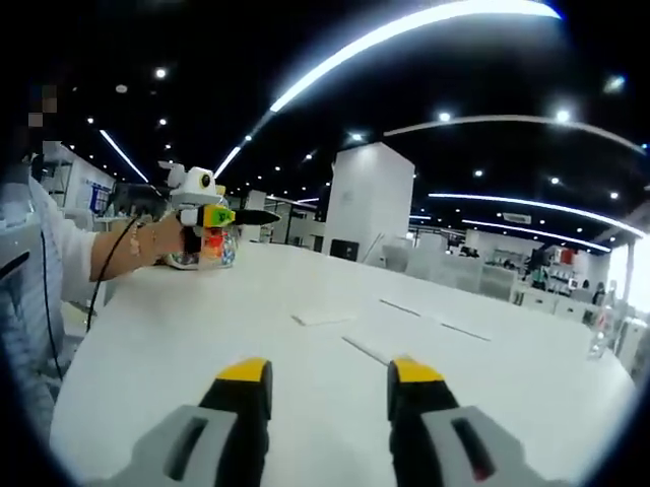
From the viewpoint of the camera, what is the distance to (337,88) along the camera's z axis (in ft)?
6.74

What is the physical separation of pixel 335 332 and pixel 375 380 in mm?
121

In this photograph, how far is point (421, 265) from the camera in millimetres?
1242

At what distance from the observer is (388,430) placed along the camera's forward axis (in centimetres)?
12.2

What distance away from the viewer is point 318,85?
80.31 inches

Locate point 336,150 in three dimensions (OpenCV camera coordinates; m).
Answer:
(0.180, -2.077, 3.687)

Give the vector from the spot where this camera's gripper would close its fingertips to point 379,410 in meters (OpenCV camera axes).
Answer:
(0.034, 0.074, 0.020)

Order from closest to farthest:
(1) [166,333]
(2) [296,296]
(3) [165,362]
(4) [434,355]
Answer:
(3) [165,362] < (1) [166,333] < (4) [434,355] < (2) [296,296]

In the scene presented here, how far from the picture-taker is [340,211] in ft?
10.85

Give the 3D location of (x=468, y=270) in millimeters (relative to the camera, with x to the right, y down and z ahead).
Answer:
(774, 56, 991)

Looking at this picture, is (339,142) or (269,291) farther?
(339,142)

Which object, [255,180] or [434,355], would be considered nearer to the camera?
[434,355]

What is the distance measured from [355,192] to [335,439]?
324.4 centimetres

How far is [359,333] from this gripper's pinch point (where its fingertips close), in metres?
0.20

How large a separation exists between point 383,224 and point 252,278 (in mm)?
2818

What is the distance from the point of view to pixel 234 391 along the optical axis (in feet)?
0.24

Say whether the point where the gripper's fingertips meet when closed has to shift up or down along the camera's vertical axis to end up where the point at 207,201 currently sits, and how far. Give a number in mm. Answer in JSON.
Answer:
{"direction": "up", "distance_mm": 155}

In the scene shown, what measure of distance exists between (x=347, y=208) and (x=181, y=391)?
10.648 ft

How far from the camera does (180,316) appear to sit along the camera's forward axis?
24.3 centimetres

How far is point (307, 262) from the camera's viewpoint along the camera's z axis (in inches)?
41.55

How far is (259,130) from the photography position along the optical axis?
3.17 m

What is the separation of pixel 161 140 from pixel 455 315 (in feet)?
18.92

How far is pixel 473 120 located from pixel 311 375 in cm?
285.9

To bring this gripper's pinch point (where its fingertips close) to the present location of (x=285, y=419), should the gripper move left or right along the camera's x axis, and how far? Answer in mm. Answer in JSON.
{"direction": "left", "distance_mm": 42}

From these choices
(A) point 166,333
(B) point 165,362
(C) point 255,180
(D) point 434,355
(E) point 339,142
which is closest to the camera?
(B) point 165,362

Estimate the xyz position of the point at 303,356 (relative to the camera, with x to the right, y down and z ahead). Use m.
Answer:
(-0.027, 0.110, 0.225)

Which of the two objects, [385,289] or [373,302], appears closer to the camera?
[373,302]
